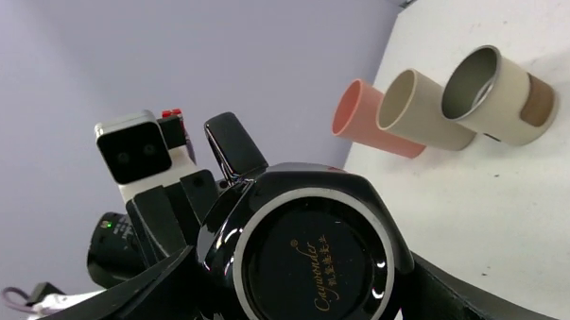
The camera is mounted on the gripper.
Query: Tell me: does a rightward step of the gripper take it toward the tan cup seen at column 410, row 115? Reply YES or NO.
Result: YES
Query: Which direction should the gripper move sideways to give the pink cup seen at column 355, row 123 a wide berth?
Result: left
